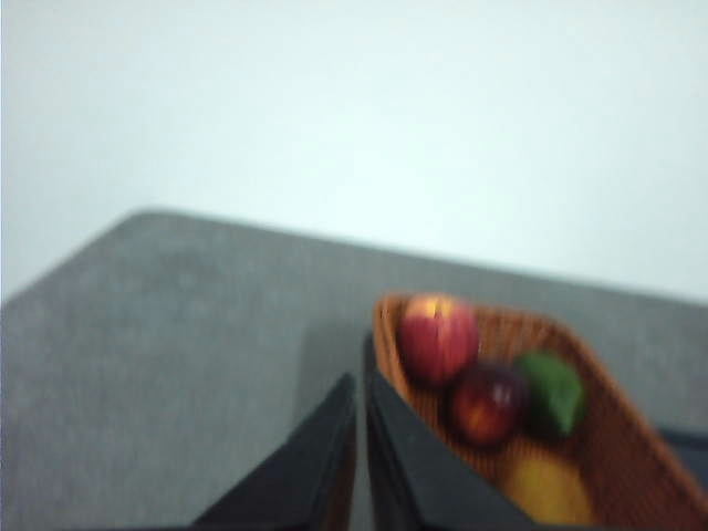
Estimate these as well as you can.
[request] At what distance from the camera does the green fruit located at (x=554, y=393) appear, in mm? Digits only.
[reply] 387
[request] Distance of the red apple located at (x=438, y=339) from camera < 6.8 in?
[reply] No.
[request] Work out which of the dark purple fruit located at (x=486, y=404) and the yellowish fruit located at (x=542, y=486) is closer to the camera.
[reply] yellowish fruit
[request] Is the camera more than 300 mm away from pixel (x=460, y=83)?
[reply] Yes.
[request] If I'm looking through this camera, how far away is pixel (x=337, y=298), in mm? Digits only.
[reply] 595
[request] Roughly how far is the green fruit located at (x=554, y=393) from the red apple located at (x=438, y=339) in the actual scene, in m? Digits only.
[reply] 0.096
